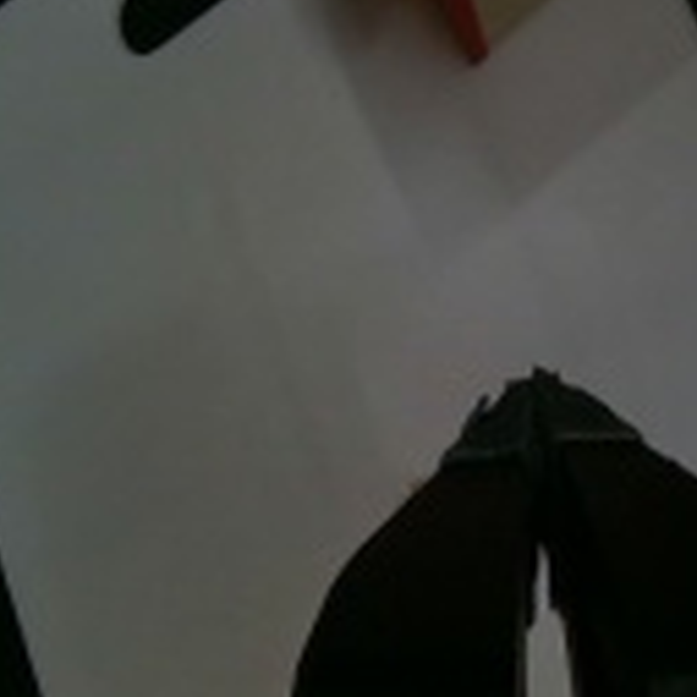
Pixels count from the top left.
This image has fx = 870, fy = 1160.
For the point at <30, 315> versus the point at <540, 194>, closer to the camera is the point at <540, 194>.
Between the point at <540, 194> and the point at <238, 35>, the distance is 11.8 cm.
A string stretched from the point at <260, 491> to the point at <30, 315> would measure 9.8 cm.
